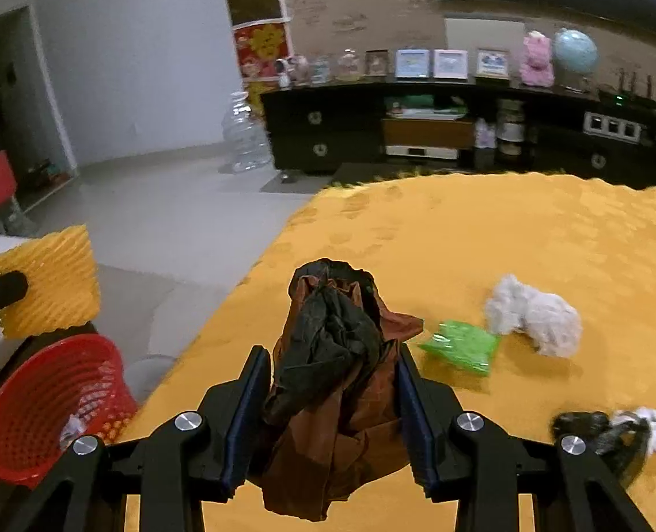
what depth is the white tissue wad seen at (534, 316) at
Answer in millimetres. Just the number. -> 244
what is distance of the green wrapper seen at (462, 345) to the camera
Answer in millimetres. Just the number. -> 254
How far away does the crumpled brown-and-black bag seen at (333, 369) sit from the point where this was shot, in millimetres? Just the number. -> 95
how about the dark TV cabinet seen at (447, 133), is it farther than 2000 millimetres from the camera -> nope
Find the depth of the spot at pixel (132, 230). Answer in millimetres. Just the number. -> 1544
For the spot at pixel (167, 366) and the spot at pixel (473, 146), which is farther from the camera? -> spot at pixel (473, 146)
